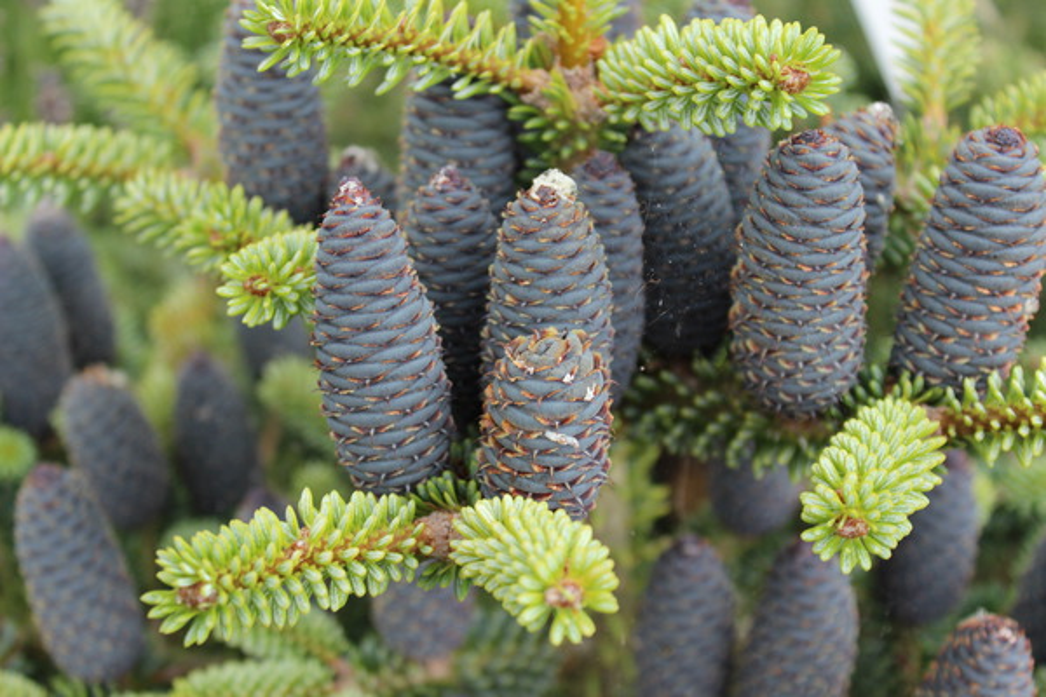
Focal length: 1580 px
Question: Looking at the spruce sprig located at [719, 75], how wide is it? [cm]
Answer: 2.1

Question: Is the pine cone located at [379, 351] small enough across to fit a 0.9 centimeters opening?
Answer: nope

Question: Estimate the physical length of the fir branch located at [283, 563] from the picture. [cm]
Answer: 5.0

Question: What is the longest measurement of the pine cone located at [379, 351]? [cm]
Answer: 5.8

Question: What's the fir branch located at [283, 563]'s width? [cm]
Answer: 2.0

